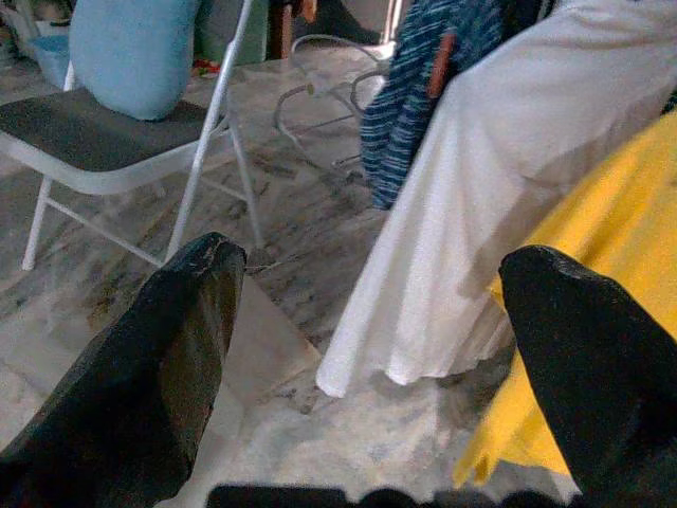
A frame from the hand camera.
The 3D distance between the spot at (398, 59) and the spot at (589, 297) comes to 490 millimeters.
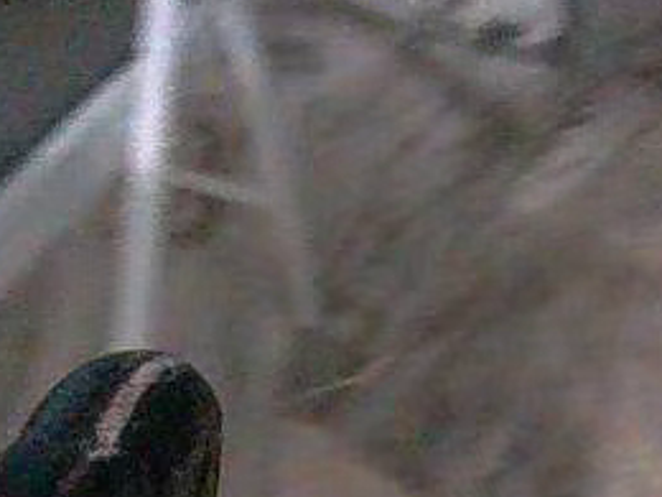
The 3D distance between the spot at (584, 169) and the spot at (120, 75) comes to 658 millimeters.
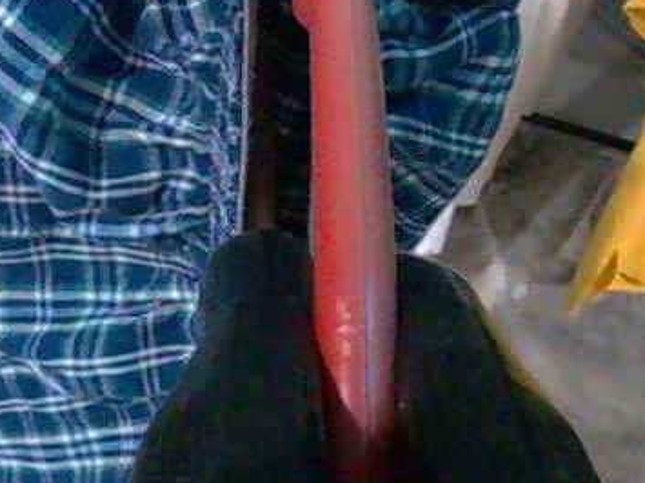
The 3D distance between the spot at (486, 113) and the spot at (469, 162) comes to 16 millimeters.
